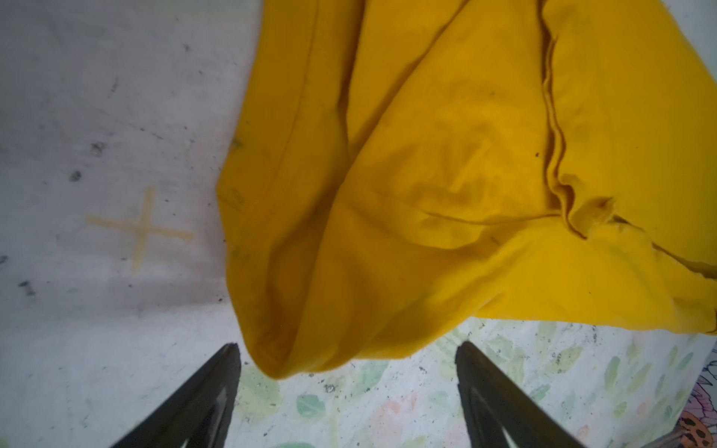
Quick one: depth of the spot at (286, 211)?
A) 20.0 cm
B) 10.5 cm
B
what is distance of the spot at (273, 38) to the camera
A) 9.4 cm
B) 5.8 cm
C) 15.3 cm
D) 24.9 cm
A
From this vantage point, how far off is the spot at (183, 50)?
A) 39.6 cm
B) 18.7 cm
C) 4.2 cm
D) 8.9 cm
D
